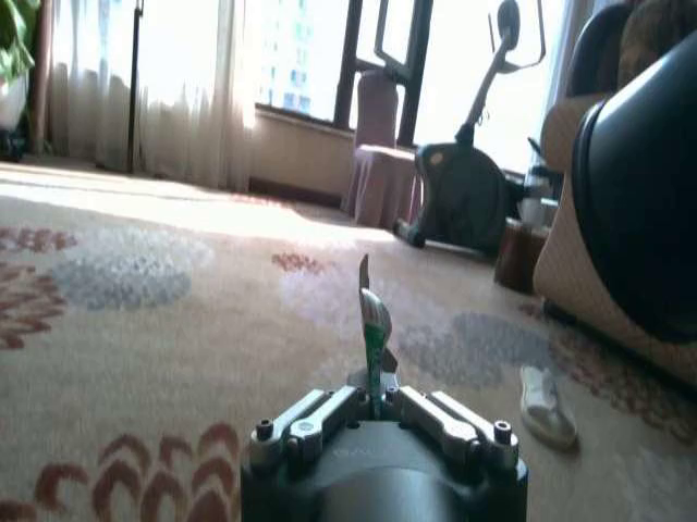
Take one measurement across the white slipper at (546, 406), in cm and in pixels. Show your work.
Physical span ≈ 7.9 cm
Opposite edges: (523, 419), (559, 400)
Span in pixels = √((559 - 523)² + (419 - 400)²) = 41 px
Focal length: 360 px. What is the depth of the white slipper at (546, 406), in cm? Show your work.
Depth = focal length · physical span / span in pixels = 360 · 7.9 / 41 = 69.4 cm
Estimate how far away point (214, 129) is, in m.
2.61
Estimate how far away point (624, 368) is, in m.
1.12
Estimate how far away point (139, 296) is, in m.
0.86
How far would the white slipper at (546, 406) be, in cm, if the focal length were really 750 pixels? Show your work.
Depth = focal length · physical span / span in pixels = 750 · 7.9 / 41 = 144.5 cm
